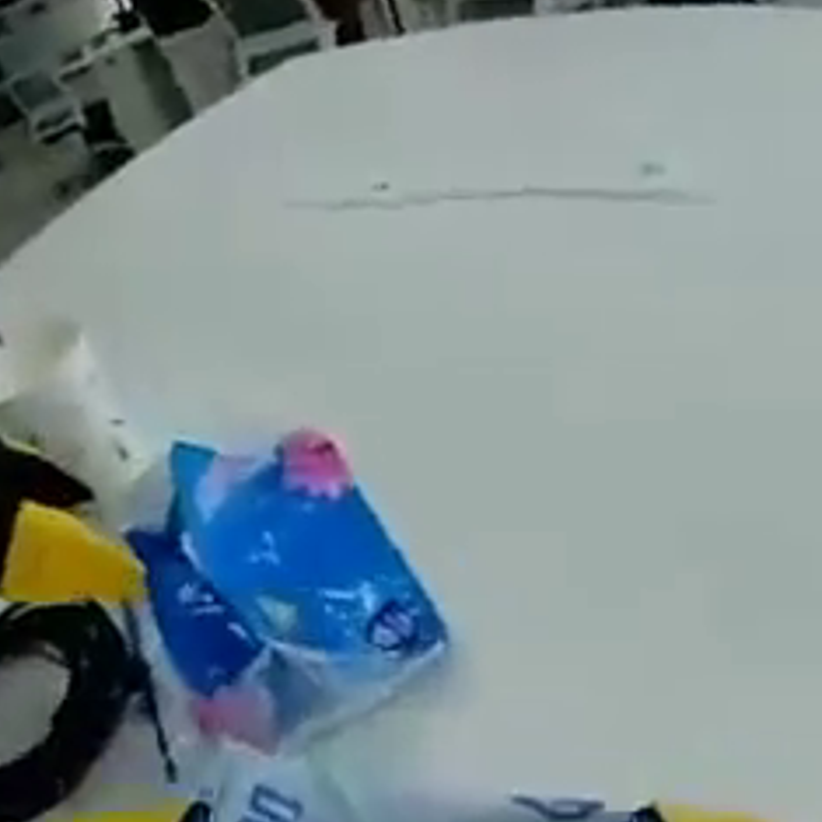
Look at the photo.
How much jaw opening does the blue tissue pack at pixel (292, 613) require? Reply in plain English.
To fit around the blue tissue pack at pixel (292, 613), the fingers should spread 9.6 centimetres.
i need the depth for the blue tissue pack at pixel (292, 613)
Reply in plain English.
By my estimate, the blue tissue pack at pixel (292, 613) is 25.3 centimetres from the camera.
